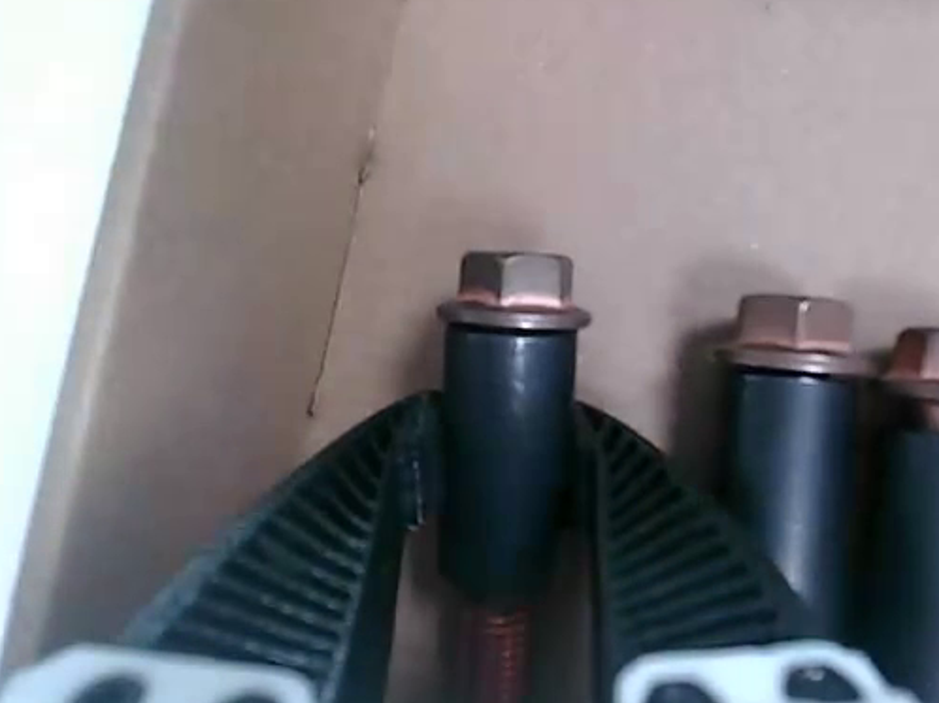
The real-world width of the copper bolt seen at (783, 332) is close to 1.1 centimetres.
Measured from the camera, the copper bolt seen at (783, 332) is 12.3 centimetres away.
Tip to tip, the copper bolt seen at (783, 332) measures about 1.6 centimetres.
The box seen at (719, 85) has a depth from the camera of 14.6 centimetres.
